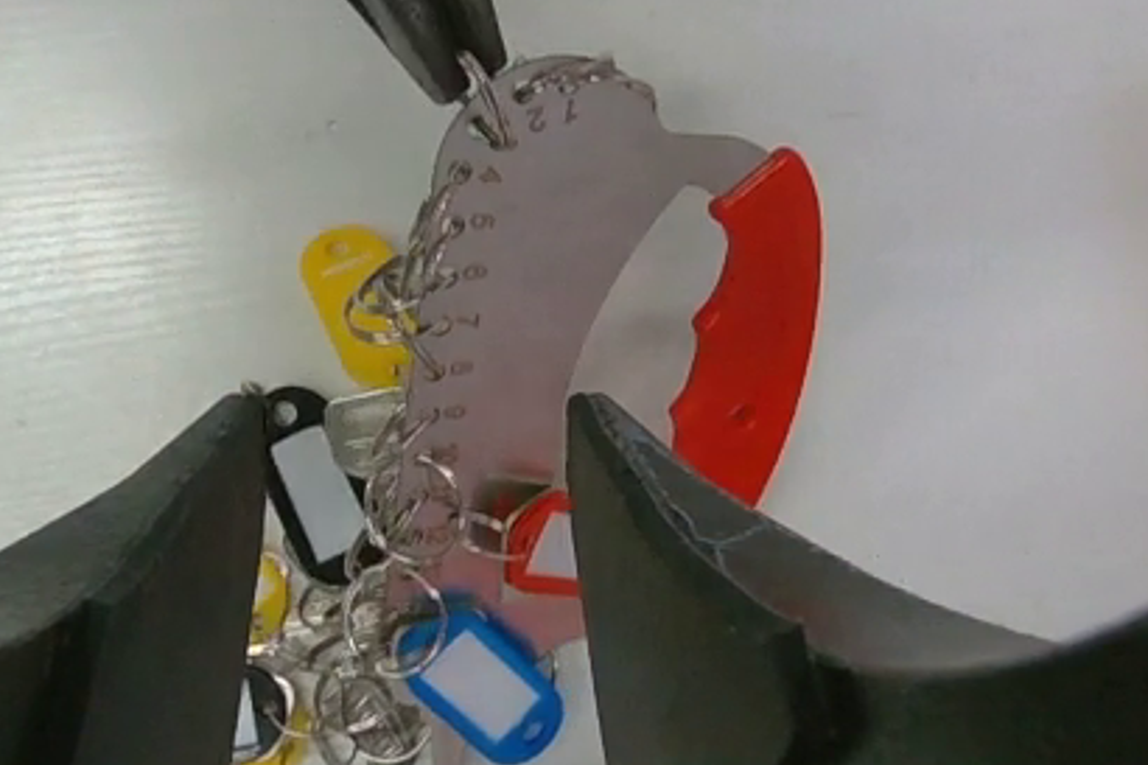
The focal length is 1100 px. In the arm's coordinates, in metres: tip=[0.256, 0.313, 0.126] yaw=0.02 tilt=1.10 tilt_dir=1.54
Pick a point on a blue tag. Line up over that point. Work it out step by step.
Blue tag: pixel (477, 685)
Where the gripper would land: (388, 442)
Error right in the image ~ 0.023 m
Error up in the image ~ -0.049 m
Image right, in the arm's axes = (cos(yaw), sin(yaw)) = (cos(0.02), sin(0.02)) = (1.000, 0.020)
Image up, in the arm's axes = (-sin(yaw), cos(yaw)) = (-0.020, 1.000)
Move = error right * image right + error up * image up = 0.023 * (1.000, 0.020) + (-0.049) * (-0.020, 1.000) = (0.024, -0.049) m
New position = tip + move = (0.256, 0.313) + (0.024, -0.049) = (0.280, 0.264) m
Distance to move = sqrt(0.024**2 + (-0.049)**2) = 0.055 m
Lined up already (within 0.02 m)? 0.055 >= 0.02, so no
